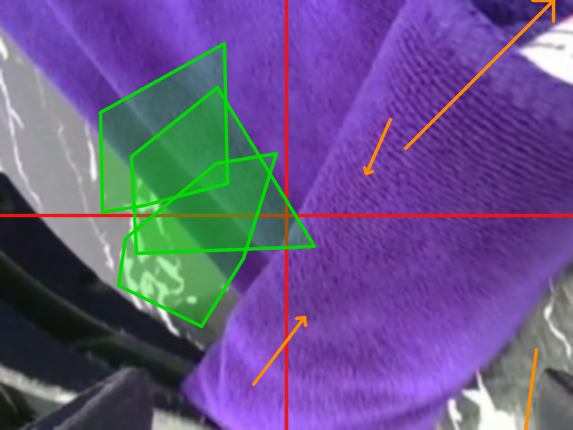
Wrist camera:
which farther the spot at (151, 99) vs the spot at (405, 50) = The spot at (151, 99)
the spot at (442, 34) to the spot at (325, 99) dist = 0.090 m
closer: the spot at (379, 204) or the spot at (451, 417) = The spot at (379, 204)
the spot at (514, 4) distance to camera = 0.137 m
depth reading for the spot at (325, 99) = 0.201 m
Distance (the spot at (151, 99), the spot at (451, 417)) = 0.142 m
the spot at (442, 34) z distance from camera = 0.112 m
